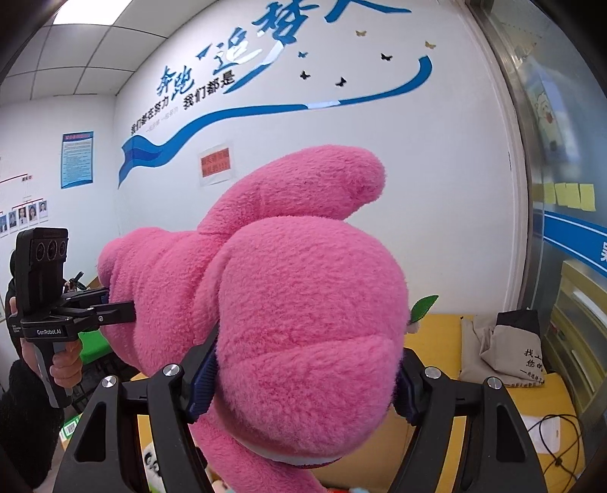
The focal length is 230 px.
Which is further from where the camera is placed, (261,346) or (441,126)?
(441,126)

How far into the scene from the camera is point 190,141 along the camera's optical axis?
1158 millimetres

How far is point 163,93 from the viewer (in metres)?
1.158

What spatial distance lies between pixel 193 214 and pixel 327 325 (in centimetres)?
141.9

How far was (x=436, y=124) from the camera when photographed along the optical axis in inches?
25.27

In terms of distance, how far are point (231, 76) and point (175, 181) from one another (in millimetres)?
754

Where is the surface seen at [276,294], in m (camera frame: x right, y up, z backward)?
(-0.009, -0.012, -0.082)

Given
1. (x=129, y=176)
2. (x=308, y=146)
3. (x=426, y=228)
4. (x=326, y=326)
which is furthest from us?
(x=129, y=176)

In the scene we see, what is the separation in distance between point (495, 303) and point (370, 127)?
88.5cm

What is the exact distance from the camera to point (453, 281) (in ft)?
2.558

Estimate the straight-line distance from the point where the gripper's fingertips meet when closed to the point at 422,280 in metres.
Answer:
0.859

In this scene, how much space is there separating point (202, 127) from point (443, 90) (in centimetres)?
123.6

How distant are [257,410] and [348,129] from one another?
95.0cm

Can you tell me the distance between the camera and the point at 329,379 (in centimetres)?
6.3

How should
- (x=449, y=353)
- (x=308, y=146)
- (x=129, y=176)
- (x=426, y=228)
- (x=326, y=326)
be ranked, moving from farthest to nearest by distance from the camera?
(x=129, y=176) → (x=308, y=146) → (x=426, y=228) → (x=449, y=353) → (x=326, y=326)

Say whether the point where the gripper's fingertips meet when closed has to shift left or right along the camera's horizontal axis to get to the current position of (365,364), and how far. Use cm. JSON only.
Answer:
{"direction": "right", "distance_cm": 1.9}

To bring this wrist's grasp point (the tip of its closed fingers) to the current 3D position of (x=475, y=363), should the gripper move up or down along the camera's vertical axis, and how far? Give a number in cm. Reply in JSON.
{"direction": "down", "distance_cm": 25.1}

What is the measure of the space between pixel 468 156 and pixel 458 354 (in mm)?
692

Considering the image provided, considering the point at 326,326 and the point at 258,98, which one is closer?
the point at 326,326

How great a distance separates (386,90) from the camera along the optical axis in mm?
677

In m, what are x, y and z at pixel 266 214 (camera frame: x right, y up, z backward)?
(-0.018, 0.025, -0.118)

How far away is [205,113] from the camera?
3.462ft

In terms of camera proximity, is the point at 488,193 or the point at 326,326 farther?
the point at 488,193

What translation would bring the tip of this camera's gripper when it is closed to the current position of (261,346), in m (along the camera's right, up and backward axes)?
(-0.014, 0.008, 0.056)

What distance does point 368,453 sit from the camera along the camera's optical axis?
340mm

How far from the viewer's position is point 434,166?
69.9 cm

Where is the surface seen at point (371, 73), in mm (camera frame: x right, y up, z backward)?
(286, 757, -671)
